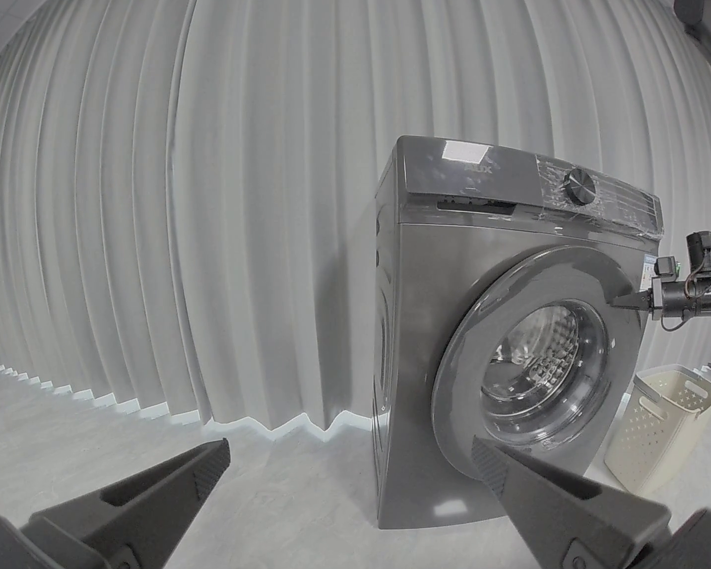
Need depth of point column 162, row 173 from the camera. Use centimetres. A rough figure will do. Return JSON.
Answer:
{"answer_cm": 71}
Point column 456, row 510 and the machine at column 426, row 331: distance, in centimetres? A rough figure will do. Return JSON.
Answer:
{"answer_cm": 49}
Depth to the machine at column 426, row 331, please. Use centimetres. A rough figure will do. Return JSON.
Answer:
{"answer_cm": 38}
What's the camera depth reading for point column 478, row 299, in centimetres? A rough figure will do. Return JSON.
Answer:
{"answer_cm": 37}
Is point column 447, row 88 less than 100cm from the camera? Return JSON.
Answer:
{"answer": true}
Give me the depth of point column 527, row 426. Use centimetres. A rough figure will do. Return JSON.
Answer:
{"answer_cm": 45}
